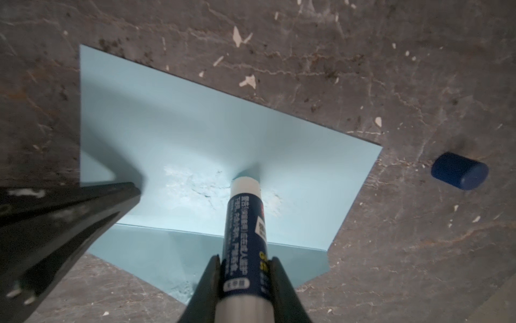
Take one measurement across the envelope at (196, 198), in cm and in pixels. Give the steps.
Real size ≈ 17.0 cm
Endpoints: (165, 291), (231, 95)
Apparent size = √((231 - 165)² + (291 - 95)²) = 207 px
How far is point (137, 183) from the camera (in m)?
0.131
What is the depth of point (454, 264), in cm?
24.5
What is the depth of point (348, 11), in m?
0.115
